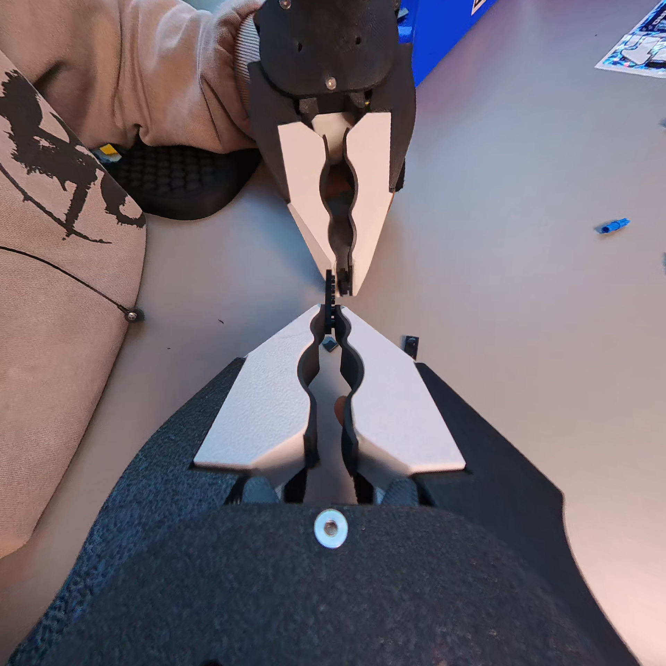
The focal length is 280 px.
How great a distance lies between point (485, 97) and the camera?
262mm

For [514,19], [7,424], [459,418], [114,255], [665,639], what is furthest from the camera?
[514,19]

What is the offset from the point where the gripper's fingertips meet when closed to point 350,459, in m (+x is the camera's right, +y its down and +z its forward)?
(0.005, 0.049, -0.075)

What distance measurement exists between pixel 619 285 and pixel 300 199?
19.5 centimetres

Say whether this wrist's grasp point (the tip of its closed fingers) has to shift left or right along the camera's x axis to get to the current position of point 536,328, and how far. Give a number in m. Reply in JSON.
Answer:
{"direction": "right", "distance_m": 0.120}

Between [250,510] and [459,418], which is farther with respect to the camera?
[459,418]

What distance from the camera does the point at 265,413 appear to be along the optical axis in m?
0.076

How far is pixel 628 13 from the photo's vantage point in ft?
0.880

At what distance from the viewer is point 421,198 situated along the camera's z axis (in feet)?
0.747

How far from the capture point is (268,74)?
148mm

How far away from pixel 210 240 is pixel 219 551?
0.872ft

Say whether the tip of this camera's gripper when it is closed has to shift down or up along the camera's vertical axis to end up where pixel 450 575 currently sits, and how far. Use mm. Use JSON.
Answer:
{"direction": "down", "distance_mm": 53}

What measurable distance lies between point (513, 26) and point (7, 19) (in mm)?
459

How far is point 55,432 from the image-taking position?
18.1cm

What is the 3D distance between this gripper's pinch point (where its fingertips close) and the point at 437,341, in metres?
0.072

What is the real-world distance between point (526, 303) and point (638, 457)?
0.091 metres

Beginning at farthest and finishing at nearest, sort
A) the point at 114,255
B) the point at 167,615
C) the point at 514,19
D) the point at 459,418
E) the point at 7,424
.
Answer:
1. the point at 514,19
2. the point at 114,255
3. the point at 7,424
4. the point at 459,418
5. the point at 167,615

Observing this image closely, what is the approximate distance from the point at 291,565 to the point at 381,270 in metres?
0.187

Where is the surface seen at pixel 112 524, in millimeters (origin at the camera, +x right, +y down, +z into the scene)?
(-42, 37, 53)

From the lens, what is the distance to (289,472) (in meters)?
0.072

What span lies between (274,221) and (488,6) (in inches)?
14.24

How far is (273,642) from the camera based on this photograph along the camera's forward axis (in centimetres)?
3.8

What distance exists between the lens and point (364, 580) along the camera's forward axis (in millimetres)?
44

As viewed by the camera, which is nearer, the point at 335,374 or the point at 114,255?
the point at 335,374

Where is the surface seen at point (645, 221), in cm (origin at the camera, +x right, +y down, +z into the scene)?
(19.9, -7.1, 17.8)

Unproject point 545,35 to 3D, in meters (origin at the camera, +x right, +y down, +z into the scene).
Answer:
(0.215, -0.300, 0.282)
